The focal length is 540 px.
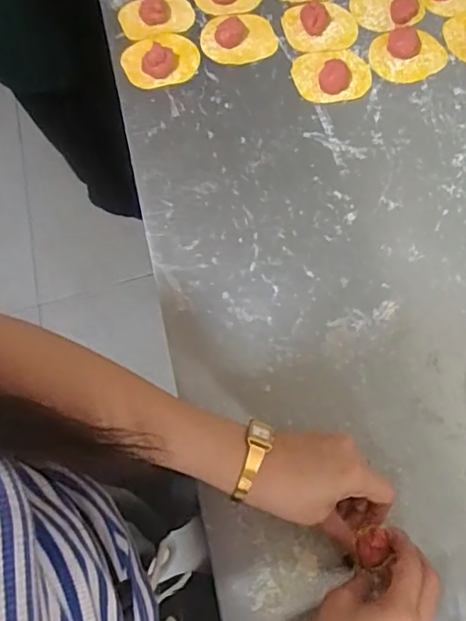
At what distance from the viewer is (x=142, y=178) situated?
1.899 feet

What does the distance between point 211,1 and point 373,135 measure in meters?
0.265

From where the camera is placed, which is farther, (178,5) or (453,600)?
(178,5)

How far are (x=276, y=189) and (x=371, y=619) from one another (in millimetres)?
379

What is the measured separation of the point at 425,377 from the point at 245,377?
164mm

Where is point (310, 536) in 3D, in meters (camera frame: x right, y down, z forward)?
(0.068, 0.184, 0.463)

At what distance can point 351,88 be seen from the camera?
1.865 ft

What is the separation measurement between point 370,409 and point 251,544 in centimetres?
14.8

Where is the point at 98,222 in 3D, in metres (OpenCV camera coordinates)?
(-0.353, -0.249, 1.503)

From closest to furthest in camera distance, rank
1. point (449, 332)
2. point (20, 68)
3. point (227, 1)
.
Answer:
point (449, 332), point (227, 1), point (20, 68)

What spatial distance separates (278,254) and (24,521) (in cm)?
35.3

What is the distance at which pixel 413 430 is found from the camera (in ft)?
1.541

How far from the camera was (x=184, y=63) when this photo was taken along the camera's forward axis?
2.019 feet

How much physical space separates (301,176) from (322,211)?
0.046 m

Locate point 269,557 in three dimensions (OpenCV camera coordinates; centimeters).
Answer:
(3.4, 19.7, 46.4)

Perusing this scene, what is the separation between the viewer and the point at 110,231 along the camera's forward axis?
57.55 inches

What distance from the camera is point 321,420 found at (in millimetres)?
484

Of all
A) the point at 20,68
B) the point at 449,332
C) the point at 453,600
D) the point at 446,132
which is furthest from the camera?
the point at 20,68

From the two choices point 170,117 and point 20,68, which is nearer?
point 170,117

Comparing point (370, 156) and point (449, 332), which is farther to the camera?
point (370, 156)

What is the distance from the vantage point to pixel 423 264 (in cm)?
50.9

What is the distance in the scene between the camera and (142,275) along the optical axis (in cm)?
140.6

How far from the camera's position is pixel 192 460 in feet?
1.271
